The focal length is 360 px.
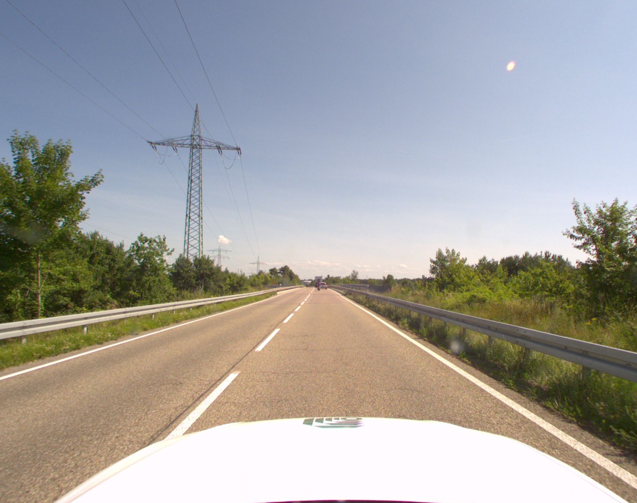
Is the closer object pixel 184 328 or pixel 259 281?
pixel 184 328

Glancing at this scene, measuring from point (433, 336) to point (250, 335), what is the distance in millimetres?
5227

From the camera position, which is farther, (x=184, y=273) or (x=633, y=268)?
(x=184, y=273)

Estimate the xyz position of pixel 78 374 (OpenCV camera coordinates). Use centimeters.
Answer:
(-418, 213, 632)

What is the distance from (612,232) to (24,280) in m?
22.6

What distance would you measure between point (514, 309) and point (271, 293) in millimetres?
32247

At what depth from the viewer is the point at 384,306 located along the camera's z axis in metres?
16.9

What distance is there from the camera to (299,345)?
29.0 feet

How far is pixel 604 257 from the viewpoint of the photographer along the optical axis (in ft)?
43.6

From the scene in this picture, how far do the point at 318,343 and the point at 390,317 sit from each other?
247 inches

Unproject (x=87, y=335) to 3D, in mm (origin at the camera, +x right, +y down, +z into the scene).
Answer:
(-5827, 2126, 9225)

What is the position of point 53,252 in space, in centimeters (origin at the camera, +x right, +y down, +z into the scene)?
(-1068, 11, 1500)

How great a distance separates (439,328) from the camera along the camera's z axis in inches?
369

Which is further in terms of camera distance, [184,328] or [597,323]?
[184,328]

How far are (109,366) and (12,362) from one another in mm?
1731

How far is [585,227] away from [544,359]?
1103cm

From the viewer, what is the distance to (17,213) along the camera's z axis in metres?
14.1

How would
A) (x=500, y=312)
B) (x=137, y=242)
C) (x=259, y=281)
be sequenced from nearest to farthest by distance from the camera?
(x=500, y=312) → (x=137, y=242) → (x=259, y=281)

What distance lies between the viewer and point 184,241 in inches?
2521

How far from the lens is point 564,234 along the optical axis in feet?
46.8

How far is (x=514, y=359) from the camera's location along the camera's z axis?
579cm

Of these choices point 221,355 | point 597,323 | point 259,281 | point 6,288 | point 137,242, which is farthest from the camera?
point 259,281

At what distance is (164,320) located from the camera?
13300mm
